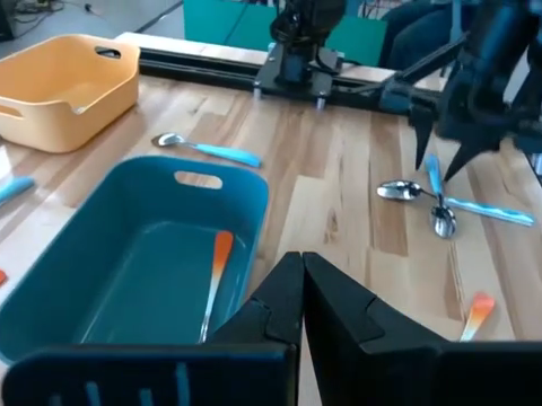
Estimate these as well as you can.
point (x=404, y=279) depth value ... 35 centimeters
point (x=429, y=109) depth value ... 42 centimeters
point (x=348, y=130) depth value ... 55 centimeters
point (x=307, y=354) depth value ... 29 centimeters
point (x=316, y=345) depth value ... 8 centimeters
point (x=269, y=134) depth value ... 53 centimeters
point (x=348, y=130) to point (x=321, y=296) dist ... 50 centimeters
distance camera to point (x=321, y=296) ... 8 centimeters
